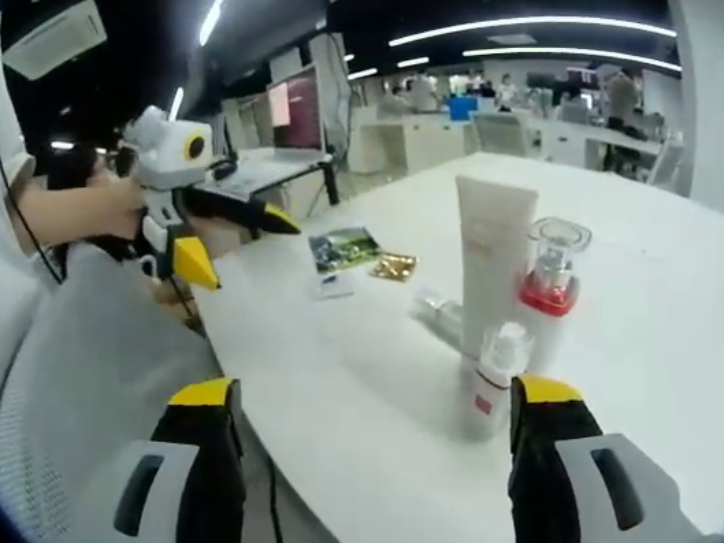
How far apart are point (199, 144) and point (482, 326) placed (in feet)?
1.005

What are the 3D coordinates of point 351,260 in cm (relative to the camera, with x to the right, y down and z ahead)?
(-1.9, -1.9, 49.7)

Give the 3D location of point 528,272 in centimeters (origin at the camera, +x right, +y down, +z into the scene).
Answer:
(11.2, 0.2, 17.2)

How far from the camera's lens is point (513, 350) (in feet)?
0.495

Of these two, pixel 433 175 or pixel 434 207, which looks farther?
pixel 433 175

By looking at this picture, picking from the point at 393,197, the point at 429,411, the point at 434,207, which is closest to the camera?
the point at 429,411

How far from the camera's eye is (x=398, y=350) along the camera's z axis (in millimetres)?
313

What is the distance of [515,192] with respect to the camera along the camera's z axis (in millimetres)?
156

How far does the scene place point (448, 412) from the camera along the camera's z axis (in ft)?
0.773

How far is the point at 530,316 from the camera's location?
165mm

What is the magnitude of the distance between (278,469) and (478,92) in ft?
18.513

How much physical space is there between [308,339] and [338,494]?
19.9 centimetres

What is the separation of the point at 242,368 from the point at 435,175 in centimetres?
79.6

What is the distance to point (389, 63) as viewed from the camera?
13.582 feet

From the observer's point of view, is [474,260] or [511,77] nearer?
[474,260]

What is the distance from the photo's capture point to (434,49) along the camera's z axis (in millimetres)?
3897

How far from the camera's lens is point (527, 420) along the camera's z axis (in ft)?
0.229

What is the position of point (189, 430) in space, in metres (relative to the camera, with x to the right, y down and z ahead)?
(-0.055, 0.051, 0.070)

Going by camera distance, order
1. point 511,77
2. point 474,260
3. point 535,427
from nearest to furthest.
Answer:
point 535,427 < point 474,260 < point 511,77

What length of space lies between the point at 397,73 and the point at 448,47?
107.9 cm

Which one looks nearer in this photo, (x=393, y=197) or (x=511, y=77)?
(x=393, y=197)

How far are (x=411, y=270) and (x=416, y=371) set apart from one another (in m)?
0.194

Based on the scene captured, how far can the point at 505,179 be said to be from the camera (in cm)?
75.0
